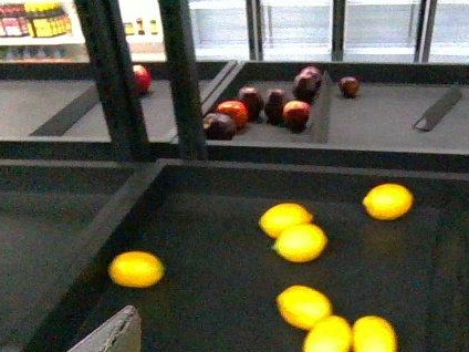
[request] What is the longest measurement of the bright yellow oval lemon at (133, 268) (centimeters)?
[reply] 8.6 cm.
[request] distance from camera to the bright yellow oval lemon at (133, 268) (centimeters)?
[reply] It's roughly 70.8 cm from the lens.
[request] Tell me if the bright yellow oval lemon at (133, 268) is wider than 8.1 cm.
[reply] No
